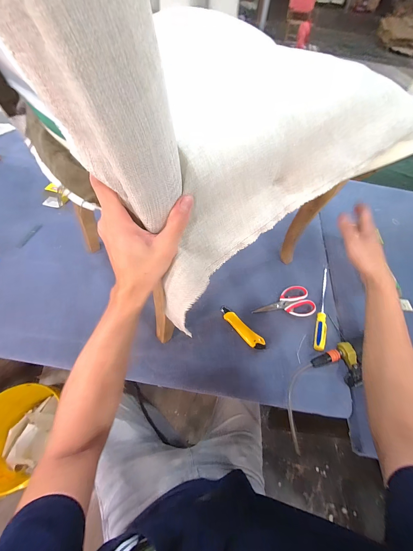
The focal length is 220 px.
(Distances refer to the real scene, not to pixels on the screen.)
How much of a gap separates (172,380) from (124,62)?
57.8 centimetres

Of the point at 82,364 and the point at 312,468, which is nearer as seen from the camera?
the point at 82,364

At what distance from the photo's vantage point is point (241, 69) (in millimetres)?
385

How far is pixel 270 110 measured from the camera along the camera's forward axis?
30.3cm

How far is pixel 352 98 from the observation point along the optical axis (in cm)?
32.5

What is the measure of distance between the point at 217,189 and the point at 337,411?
1.998ft

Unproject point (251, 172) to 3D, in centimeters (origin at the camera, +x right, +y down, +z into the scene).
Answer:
(5.6, -12.9, 28.3)

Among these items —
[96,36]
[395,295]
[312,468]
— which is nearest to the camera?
[96,36]

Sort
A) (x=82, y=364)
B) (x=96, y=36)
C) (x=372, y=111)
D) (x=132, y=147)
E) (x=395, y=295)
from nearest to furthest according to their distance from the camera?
(x=96, y=36), (x=132, y=147), (x=82, y=364), (x=372, y=111), (x=395, y=295)

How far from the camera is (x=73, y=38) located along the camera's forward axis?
4.63 inches

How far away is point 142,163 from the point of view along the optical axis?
187 millimetres

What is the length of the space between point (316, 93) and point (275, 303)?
0.510 metres

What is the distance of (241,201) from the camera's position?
30.7 cm

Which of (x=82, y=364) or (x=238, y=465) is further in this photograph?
(x=238, y=465)

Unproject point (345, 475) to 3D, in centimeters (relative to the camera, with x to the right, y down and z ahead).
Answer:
(66.3, 95.8, 107.5)

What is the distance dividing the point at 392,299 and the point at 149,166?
427 millimetres

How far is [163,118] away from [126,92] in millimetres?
39

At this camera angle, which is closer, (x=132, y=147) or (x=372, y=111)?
(x=132, y=147)

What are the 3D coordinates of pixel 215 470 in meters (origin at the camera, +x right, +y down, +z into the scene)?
(0.022, 0.457, 0.527)

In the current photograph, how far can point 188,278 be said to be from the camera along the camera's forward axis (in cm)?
26.6

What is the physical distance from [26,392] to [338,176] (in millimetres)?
1305

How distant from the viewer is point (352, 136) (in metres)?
0.341

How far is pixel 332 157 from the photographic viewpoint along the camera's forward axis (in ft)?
1.140
